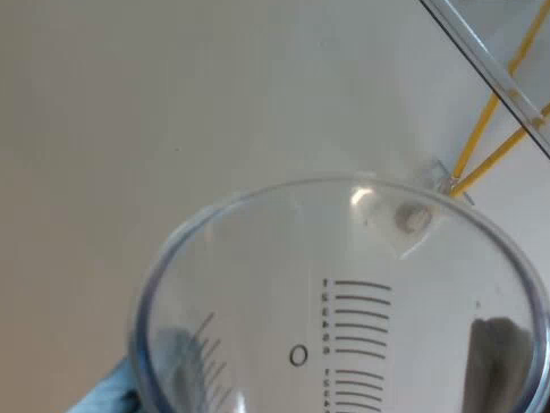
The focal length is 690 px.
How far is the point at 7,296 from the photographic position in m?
0.722

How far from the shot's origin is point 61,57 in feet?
2.354

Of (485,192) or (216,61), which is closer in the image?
(216,61)

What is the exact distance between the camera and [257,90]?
2.492 feet

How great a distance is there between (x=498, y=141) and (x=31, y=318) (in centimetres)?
55.8

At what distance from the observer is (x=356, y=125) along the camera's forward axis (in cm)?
81.7

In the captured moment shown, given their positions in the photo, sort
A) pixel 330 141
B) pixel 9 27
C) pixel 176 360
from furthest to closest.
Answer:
pixel 330 141 → pixel 9 27 → pixel 176 360

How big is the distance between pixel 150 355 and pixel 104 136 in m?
0.639

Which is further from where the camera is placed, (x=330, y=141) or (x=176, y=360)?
(x=330, y=141)

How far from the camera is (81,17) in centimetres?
71.7

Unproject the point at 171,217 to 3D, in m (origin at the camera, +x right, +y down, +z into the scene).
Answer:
(-0.107, 0.011, 0.725)

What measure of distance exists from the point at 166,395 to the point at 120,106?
647 mm

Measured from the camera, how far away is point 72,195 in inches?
28.29

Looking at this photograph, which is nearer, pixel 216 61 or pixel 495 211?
pixel 216 61

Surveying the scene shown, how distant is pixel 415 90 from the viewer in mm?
822

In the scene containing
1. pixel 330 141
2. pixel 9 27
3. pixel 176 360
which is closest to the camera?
pixel 176 360

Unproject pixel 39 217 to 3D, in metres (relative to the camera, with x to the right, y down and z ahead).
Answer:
(-0.240, 0.011, 0.720)

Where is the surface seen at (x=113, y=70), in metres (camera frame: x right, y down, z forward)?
(-0.163, -0.138, 0.718)

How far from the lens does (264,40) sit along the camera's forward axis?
749mm

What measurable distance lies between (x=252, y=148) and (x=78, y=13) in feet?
0.726

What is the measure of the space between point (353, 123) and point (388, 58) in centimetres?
8.7

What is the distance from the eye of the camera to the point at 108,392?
9.4cm
